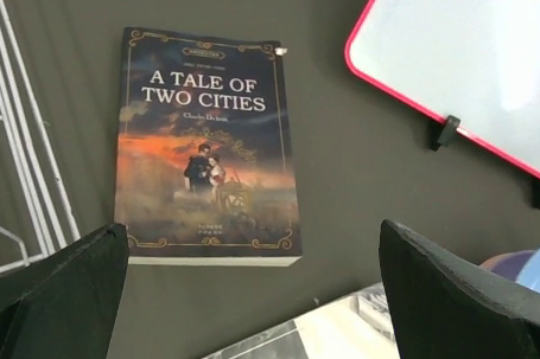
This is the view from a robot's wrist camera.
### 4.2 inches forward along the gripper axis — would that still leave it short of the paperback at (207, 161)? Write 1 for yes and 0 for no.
1

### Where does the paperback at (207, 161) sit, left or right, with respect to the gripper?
left

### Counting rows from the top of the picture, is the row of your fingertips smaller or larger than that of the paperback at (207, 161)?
larger

